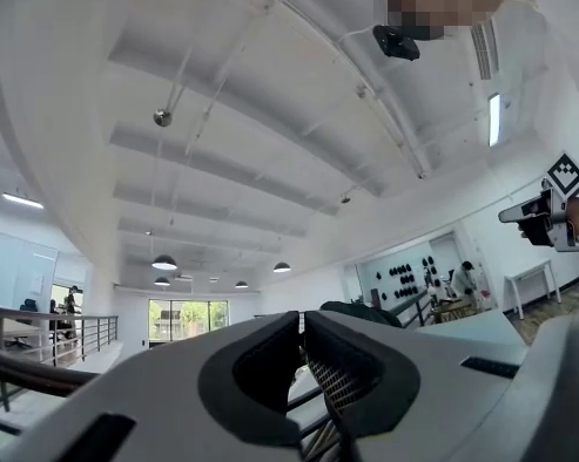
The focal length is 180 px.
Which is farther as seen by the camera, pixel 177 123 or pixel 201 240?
pixel 201 240

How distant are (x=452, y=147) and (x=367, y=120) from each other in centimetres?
214.6

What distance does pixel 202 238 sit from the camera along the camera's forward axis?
5.238 meters

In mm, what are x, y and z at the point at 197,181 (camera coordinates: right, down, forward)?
(-1890, -1017, 3373)

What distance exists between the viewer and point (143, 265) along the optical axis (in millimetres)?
5650

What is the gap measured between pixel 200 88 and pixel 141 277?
6.843m

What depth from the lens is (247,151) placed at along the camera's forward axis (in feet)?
9.645

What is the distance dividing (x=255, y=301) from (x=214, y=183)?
553.4 cm

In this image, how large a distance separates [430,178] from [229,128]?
4.468 metres

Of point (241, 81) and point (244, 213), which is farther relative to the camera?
point (244, 213)

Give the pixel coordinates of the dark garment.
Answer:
[358,311]

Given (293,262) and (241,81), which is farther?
(293,262)

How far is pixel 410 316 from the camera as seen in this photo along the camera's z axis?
4.195m

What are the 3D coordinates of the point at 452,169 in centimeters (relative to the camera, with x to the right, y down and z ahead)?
(366.6, -138.2, 296.9)

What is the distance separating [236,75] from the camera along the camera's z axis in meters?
1.686

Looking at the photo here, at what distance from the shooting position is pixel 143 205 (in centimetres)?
356.6

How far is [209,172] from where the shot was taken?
3070 mm

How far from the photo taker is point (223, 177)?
10.610ft
